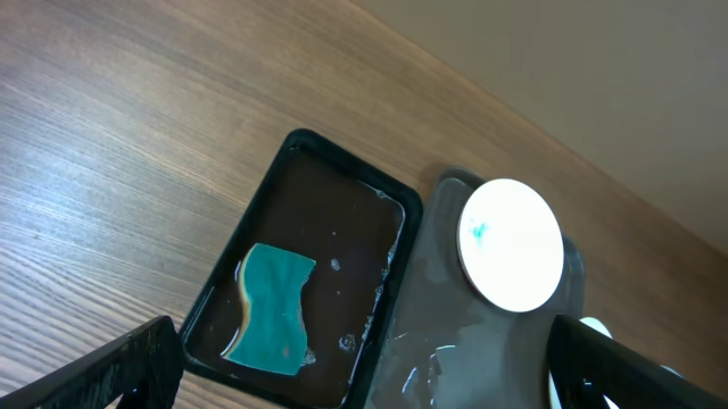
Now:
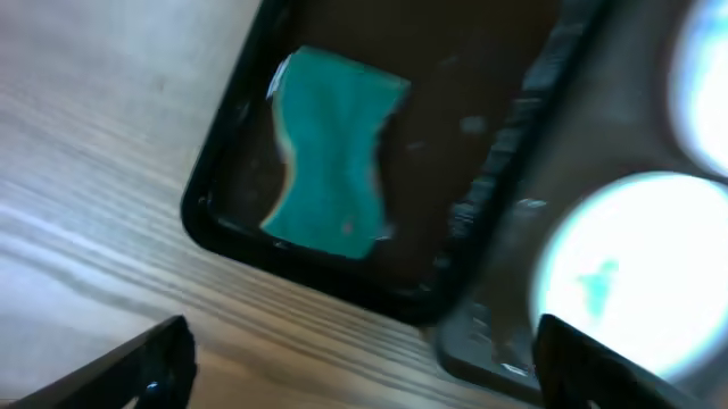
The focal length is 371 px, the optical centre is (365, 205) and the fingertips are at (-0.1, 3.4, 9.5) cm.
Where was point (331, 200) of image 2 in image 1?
[274, 333]
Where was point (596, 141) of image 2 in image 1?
[430, 292]
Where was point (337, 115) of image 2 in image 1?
[278, 279]
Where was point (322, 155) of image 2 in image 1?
[269, 304]
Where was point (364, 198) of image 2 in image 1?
[296, 331]
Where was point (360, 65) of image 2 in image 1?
[291, 251]
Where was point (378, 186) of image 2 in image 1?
[303, 324]
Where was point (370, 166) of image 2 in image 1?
[299, 309]
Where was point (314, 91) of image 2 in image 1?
[266, 265]
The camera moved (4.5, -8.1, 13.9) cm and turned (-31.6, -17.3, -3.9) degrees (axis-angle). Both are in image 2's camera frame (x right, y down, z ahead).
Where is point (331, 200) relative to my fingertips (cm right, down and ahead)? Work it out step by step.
Same point in image 1: (274, 333)
Lens distortion: small
Without the rotation = (274, 333) rotated by (31.6, 17.3, 3.9) degrees = (390, 118)
Disparity in y = 118 - 200 = -82 px
Pixels from centre = 118 - 205 = -87 px
Depth = (focal length × move down - pixels from centre × move ahead) / disparity = (371 × (-8.1) - (-87) × 13.9) / (-82) = (-3005.1 - (-1209.3)) / (-82) = -1795.8 / (-82) = 21.9 cm
Right of the camera = (x - centre x) × depth / focal length = (331 - 365) × 21.9 / 371 = -2.0 cm
Down from the camera = (y - centre y) × depth / focal length = (200 - 205) × 21.9 / 371 = -0.3 cm
From the fingertips = (right, down, depth) - fingertips = (-2.0, -0.3, 21.9) - (-0.1, 3.4, 9.5) = (-1.9, -3.7, 12.4) cm
Between the fingers? no
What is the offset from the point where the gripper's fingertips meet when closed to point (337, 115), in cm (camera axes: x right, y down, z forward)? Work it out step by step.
Same point in image 1: (278, 279)
Lens distortion: small
Without the rotation = (278, 279) rotated by (31.6, 17.3, 3.9) degrees = (395, 64)
Disparity in x = 395 - 337 = 58 px
Pixels from centre = 395 - 365 = 30 px
Depth = (focal length × move right - pixels from centre × move ahead) / disparity = (371 × 4.5 - 30 × 13.9) / 58 = (1669.5 - 417) / 58 = 1252.5 / 58 = 21.6 cm
Right of the camera = (x - centre x) × depth / focal length = (337 - 365) × 21.6 / 371 = -1.6 cm
Down from the camera = (y - centre y) × depth / focal length = (115 - 205) × 21.6 / 371 = -5.2 cm
From the fingertips = (right, down, depth) - fingertips = (-1.6, -5.2, 21.6) - (-0.1, 3.4, 9.5) = (-1.5, -8.6, 12.1) cm
Between the fingers? no
